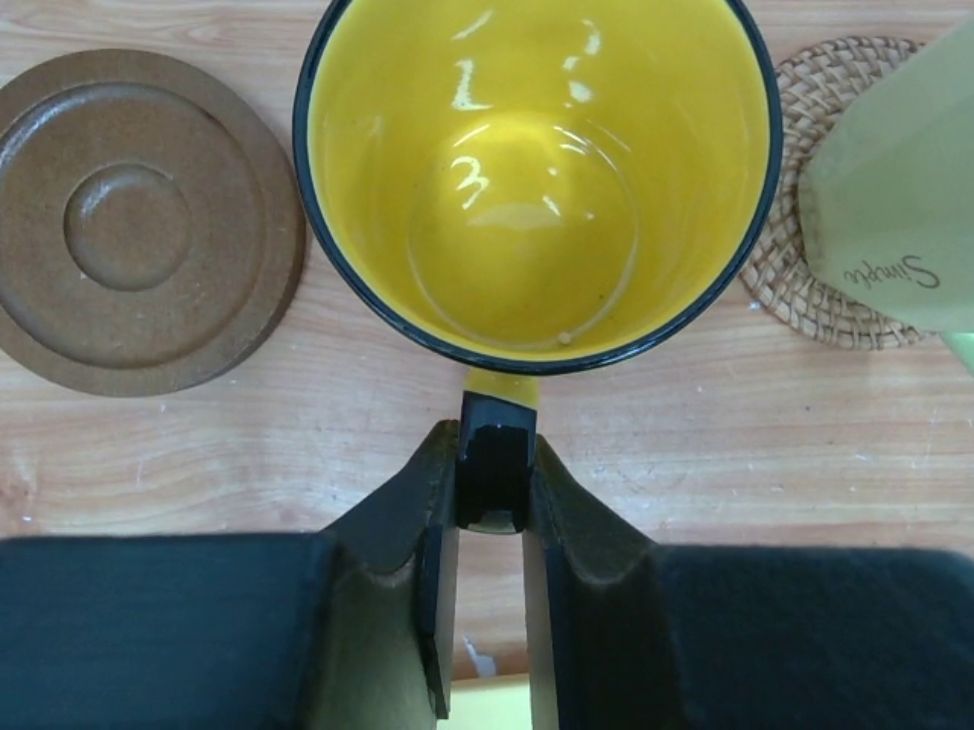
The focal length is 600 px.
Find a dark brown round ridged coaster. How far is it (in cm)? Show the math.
Pixel: (145, 221)
Opposite edges: (152, 53), (152, 393)
Apparent size = 393 - 53 = 340 px
Actual size ≈ 10.7 cm
Depth = focal length * actual size / apparent size = 600 * 10.7 / 340 = 18.9 cm
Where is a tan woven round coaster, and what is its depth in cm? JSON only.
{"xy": [814, 289], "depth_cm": 20.2}
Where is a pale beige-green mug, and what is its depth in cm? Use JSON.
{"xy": [898, 168], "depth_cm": 13.4}
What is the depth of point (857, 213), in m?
0.15
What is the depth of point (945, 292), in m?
0.14
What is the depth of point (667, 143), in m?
0.14
